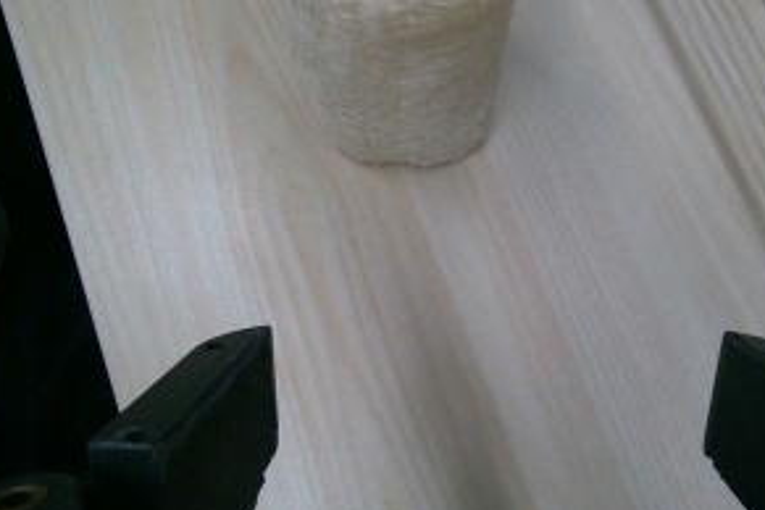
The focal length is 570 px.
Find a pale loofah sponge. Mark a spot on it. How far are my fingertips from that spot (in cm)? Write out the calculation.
Where the fingertips would meet: at (480, 348), depth ≈ 11.2 cm
Pale loofah sponge: at (403, 56), depth ≈ 13.1 cm
Forward = object depth - fingertip depth = 13.1 - 11.2 = 1.9 cm
Right of the fingertips ≈ -1.6 cm
Down from the fingertips ≈ -6.6 cm
Distance = √(forward² + right² + down²) = √(1.9² + (-1.6)² + (-6.6)²) = 7.1 cm
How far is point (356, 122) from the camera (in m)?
0.16
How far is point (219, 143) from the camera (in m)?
0.19
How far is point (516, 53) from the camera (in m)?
0.19
